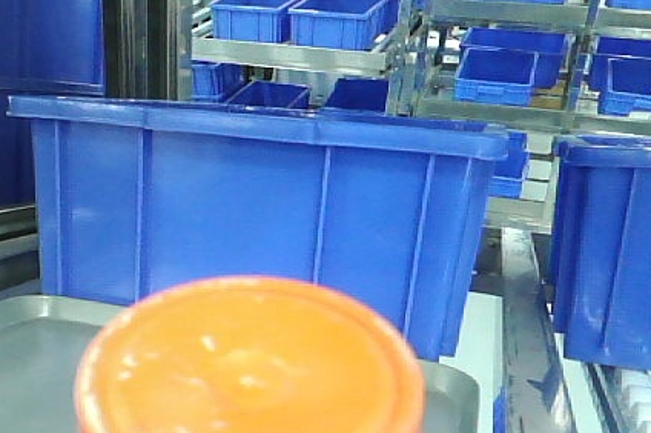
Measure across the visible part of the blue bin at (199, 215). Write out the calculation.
Physical size ≈ 32.7 cm
Edge pixels: (37, 199), (480, 244)
Size in pixels = √((480 − 37)² + (244 − 199)²) = 445 px
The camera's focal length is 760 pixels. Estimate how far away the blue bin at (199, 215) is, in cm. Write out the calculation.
Distance = focal length × physical size / size in pixels = 760 × 32.7 / 445 = 55.8 cm
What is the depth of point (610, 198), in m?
0.58
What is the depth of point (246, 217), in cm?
53.8
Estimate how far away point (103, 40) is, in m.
1.02
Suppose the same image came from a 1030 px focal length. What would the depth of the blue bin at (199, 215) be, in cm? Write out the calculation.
Distance = focal length × physical size / size in pixels = 1030 × 32.7 / 445 = 75.7 cm
